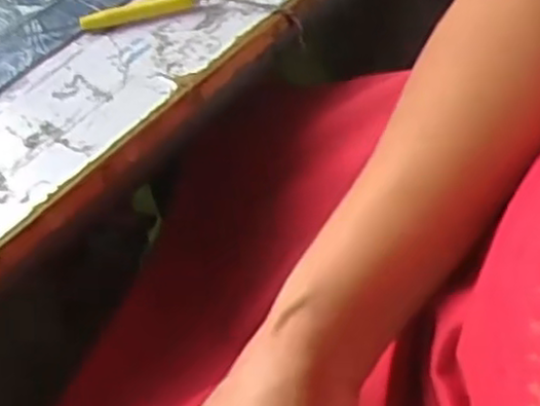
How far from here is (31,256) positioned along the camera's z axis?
1.407 ft

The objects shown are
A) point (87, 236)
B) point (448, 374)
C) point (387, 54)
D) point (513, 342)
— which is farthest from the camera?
point (387, 54)

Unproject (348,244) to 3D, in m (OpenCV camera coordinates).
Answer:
(0.033, 0.017, 0.323)

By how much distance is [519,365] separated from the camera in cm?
27.7

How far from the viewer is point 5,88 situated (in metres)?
0.47

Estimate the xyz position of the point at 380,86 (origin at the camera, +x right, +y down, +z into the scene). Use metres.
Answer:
(0.076, -0.080, 0.521)

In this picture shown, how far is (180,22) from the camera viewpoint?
507 mm

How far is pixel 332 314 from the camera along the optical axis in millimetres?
315

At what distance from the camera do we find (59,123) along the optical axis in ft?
1.51

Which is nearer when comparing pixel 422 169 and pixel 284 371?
pixel 284 371

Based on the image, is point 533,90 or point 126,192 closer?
point 533,90

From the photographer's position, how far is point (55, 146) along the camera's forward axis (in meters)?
0.45

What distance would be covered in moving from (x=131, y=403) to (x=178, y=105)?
18.6cm

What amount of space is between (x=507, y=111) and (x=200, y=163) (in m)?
0.21

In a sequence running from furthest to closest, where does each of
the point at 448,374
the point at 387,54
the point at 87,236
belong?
1. the point at 387,54
2. the point at 87,236
3. the point at 448,374

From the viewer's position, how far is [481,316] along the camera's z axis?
304 millimetres

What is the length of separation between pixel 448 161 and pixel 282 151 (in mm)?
182

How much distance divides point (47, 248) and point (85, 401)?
0.10 meters

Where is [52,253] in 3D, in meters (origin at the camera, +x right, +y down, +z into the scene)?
(-0.123, 0.029, 0.440)

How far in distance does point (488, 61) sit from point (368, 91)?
7.13 inches

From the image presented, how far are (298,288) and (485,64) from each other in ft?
0.43

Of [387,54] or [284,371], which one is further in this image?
[387,54]

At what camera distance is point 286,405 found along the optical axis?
11.84 inches
